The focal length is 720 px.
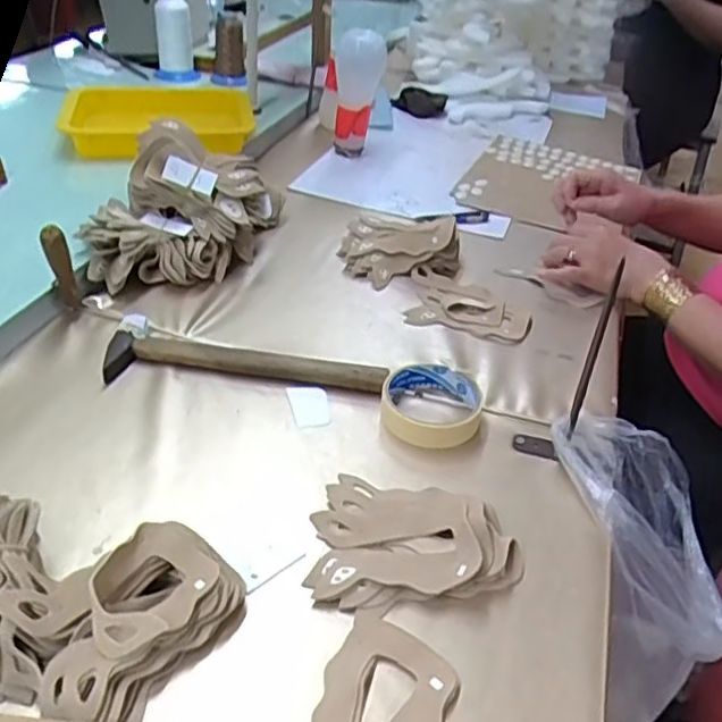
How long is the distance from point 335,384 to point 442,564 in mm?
208

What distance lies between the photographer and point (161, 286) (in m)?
0.746

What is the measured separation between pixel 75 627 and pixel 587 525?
13.99 inches

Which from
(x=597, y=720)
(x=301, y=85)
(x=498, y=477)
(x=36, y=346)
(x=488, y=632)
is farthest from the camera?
(x=301, y=85)

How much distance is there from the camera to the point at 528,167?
1113 millimetres

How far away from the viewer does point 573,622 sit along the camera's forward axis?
464mm

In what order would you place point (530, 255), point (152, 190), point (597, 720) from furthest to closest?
1. point (530, 255)
2. point (152, 190)
3. point (597, 720)

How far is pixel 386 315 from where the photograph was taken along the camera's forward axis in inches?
29.45

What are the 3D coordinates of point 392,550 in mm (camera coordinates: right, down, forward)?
(22, 131, 499)

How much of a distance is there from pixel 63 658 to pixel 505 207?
783mm

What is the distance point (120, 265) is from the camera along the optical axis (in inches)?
28.32

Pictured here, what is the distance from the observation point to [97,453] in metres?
0.553

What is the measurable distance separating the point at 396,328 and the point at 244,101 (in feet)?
1.673

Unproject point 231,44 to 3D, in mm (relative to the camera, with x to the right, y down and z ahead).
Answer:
(-215, -523, 1191)

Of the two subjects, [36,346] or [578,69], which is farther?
[578,69]

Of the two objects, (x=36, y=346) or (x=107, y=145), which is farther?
(x=107, y=145)

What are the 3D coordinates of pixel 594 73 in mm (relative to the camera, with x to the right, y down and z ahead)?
(511, -631, 1579)

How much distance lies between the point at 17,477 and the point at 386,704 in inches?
12.43

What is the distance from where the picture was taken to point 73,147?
936mm

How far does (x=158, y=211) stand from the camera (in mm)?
759

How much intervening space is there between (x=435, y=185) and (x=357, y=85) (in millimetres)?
180

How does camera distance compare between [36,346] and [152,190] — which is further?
[152,190]

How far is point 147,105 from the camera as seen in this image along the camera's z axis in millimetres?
1039
